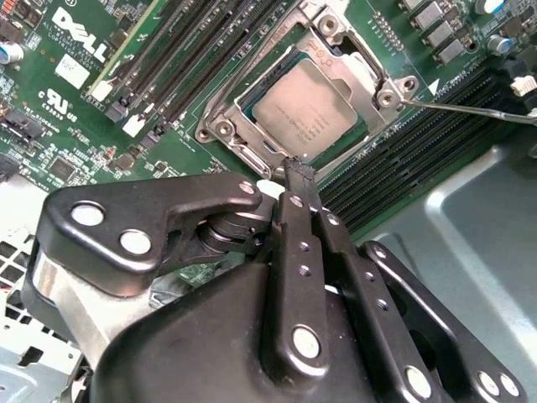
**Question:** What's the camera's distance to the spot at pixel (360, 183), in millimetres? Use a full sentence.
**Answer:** The photo places the spot at pixel (360, 183) at a depth of 195 millimeters.

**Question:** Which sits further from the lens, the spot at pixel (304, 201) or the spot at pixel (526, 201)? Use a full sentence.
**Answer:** Of the spot at pixel (526, 201) and the spot at pixel (304, 201), the one sitting further away is the spot at pixel (526, 201).

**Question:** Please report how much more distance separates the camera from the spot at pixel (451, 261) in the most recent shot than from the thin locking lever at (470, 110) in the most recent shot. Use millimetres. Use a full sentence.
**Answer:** The depth of the spot at pixel (451, 261) in the most recent shot exceeds that of the thin locking lever at (470, 110) in the most recent shot by 24 millimeters.

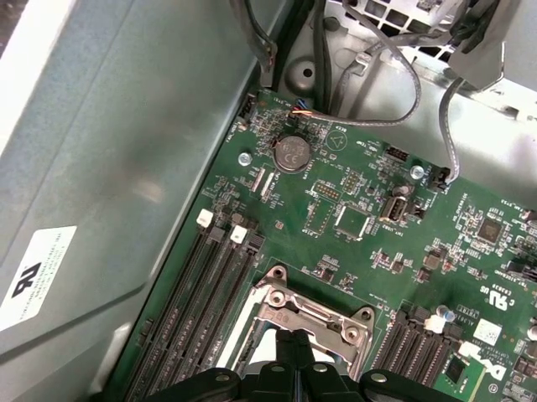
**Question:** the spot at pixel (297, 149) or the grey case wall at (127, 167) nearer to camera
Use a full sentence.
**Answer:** Weighing the spot at pixel (297, 149) against the grey case wall at (127, 167) for camera distance, the nearer is the grey case wall at (127, 167).

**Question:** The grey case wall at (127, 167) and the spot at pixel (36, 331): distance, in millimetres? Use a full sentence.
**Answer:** The real-world distance between the grey case wall at (127, 167) and the spot at pixel (36, 331) is approximately 59 millimeters.

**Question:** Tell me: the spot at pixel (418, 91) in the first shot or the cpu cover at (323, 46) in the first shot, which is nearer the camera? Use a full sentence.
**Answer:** In the depth comparison of the spot at pixel (418, 91) in the first shot and the cpu cover at (323, 46) in the first shot, the closer one is the cpu cover at (323, 46) in the first shot.

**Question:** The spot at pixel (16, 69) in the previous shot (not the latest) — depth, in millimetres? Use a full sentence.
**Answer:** The spot at pixel (16, 69) in the previous shot (not the latest) sits 160 millimeters from the camera.

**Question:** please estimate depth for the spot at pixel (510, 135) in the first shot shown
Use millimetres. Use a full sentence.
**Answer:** The spot at pixel (510, 135) in the first shot shown lies at roughly 184 millimeters from the camera.

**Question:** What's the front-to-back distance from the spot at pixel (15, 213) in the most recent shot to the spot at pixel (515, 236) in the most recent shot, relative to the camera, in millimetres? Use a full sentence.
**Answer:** The spot at pixel (515, 236) in the most recent shot sits deeper in the scene than the spot at pixel (15, 213) in the most recent shot, by 118 millimeters.

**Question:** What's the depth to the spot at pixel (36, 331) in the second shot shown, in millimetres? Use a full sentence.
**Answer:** Along the camera's viewing axis, the spot at pixel (36, 331) in the second shot shown is 103 millimeters out.

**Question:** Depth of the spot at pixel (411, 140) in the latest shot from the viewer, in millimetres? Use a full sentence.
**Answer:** From where the picture was taken, the spot at pixel (411, 140) in the latest shot is about 208 millimeters away.

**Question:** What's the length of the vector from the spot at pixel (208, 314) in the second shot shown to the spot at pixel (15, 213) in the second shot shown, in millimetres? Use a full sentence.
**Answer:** The spot at pixel (208, 314) in the second shot shown and the spot at pixel (15, 213) in the second shot shown are 136 millimeters apart.

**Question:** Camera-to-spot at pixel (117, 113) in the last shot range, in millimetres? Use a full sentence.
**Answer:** The photo places the spot at pixel (117, 113) in the last shot at a depth of 91 millimeters.

